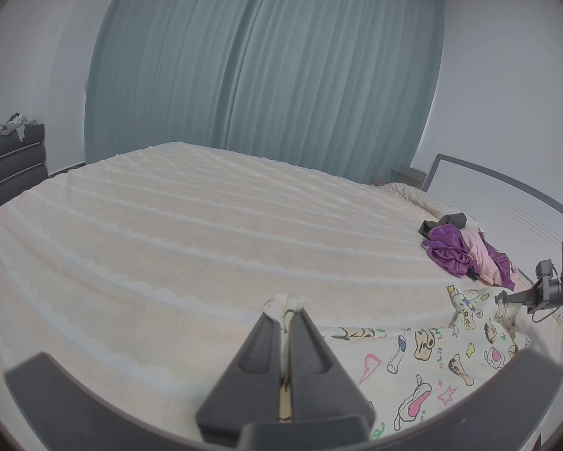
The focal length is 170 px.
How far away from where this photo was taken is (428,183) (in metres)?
1.175

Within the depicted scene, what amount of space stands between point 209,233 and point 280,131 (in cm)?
120.6

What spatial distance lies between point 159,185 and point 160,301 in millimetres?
325

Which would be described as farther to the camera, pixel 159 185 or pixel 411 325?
pixel 159 185

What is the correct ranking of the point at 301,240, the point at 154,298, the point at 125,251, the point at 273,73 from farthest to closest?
the point at 273,73, the point at 301,240, the point at 125,251, the point at 154,298

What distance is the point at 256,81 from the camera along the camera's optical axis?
1017 millimetres

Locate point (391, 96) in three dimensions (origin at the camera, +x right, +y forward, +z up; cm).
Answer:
(95.1, 110.9, 109.3)

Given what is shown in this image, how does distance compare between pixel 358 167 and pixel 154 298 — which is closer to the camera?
pixel 154 298

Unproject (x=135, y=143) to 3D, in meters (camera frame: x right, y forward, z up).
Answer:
(-1.237, 1.109, 0.672)

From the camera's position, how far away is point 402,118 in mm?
1218

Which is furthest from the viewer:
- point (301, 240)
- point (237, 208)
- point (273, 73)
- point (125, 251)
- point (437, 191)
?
point (437, 191)

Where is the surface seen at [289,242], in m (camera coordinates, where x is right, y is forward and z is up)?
(0.014, 0.297, -0.028)

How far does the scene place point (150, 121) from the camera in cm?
104.4

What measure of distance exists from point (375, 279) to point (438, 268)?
0.243m

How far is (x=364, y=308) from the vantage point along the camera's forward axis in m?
0.201

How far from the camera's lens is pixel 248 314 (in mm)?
164

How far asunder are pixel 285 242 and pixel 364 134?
4.690 feet

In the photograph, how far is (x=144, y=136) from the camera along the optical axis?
1.095 meters

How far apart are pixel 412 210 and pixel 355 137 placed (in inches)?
31.74

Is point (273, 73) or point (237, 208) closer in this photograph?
point (237, 208)

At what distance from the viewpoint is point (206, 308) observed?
0.515 feet

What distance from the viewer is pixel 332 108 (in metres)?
1.148

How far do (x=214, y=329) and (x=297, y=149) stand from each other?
4.461ft
